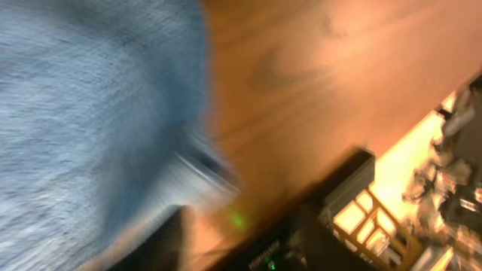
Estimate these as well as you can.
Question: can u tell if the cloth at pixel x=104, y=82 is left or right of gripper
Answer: From what I can see, left.

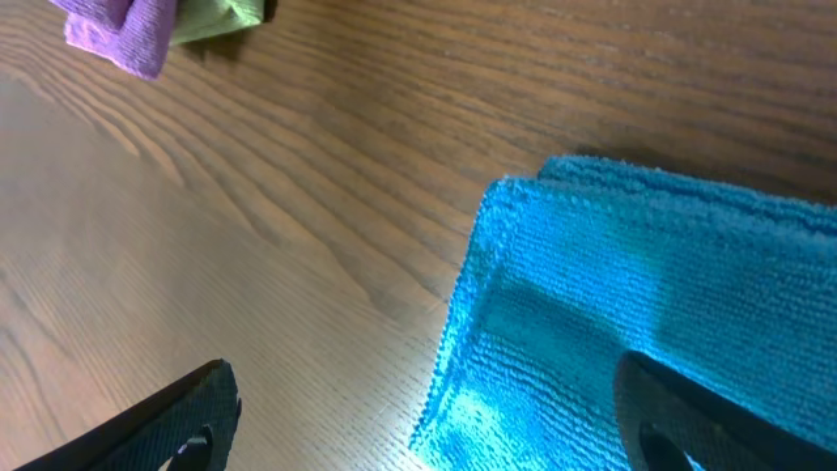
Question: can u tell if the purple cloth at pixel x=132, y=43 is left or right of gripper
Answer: From what I can see, left.

